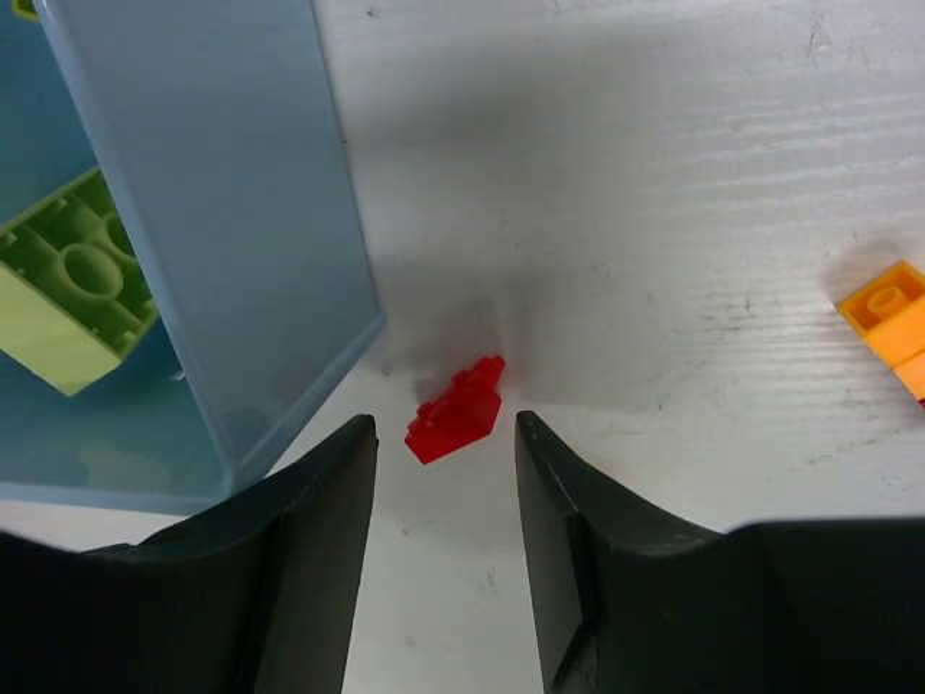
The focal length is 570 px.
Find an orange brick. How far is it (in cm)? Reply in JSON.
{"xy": [885, 307], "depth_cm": 11.7}
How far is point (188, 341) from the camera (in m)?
0.087
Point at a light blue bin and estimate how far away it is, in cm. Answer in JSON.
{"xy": [218, 203], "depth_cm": 9.4}
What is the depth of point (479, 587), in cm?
20.2
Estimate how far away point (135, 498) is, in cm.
10.0
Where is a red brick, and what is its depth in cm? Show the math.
Location: (458, 412)
Endpoints: (415, 456), (501, 378)
Size in the image = √((501 − 415)² + (456 − 378)²) = 116 px
Real size ≈ 3.2 cm
Depth = focal length × real size ÷ size in the image = 570 × 3.2 ÷ 116 = 15.7 cm
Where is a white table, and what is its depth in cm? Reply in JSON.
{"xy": [651, 174], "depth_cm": 12.5}
